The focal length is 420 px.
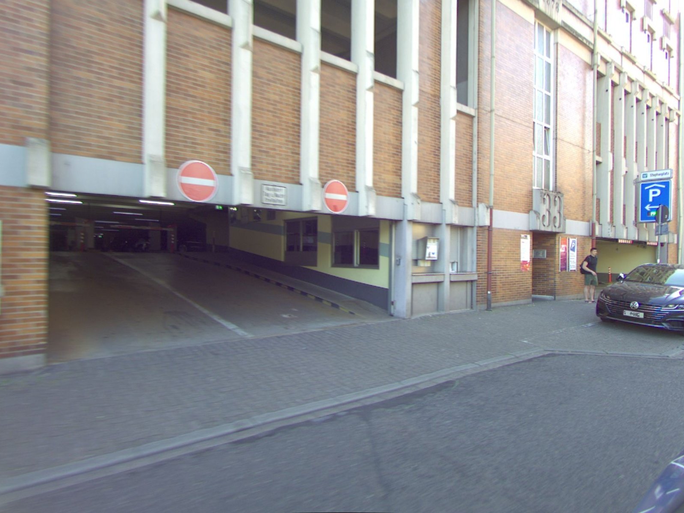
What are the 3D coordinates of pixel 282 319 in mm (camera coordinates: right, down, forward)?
(-1171, 1189, 8409)

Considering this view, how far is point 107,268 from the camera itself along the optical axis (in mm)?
12366

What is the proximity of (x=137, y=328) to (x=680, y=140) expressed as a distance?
2563 centimetres

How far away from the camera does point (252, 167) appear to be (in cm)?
703

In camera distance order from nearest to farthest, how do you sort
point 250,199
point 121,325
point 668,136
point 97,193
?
point 97,193 → point 250,199 → point 121,325 → point 668,136

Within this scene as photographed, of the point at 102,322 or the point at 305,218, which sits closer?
the point at 102,322

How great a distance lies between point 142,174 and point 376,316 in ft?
17.3

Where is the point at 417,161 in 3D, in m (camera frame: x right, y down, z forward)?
(1.60, -1.95, 9.05)

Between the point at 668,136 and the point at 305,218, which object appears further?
the point at 668,136

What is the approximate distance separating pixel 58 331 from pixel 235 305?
131 inches

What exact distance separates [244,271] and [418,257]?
6.45 m

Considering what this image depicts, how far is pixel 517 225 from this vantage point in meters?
11.8

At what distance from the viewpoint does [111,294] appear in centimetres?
921

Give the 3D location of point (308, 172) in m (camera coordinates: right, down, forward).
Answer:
(-0.59, -1.42, 7.44)

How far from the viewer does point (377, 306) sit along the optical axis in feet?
32.7

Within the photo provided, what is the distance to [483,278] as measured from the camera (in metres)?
10.9

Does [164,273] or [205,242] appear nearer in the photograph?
[164,273]

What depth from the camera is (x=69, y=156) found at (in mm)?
5377

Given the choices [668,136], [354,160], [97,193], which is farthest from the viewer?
[668,136]

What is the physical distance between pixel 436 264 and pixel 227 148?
5.61 meters

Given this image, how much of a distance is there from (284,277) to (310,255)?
3.57 ft

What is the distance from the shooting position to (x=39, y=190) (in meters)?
5.11

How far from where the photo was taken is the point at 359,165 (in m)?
8.37
